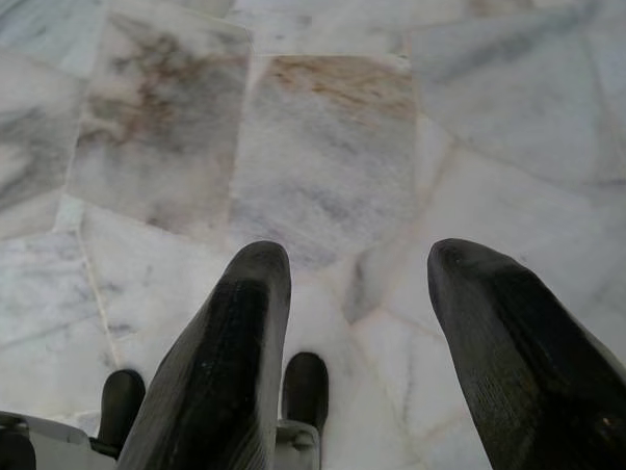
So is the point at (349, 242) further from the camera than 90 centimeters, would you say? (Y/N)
N
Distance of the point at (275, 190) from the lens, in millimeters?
around 736 millimeters
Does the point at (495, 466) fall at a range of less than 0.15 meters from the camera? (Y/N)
Y
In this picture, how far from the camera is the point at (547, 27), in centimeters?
around 83.5 centimeters
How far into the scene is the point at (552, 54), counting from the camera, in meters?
around 0.821 meters
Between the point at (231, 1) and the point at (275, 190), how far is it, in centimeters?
around 41.3 centimeters
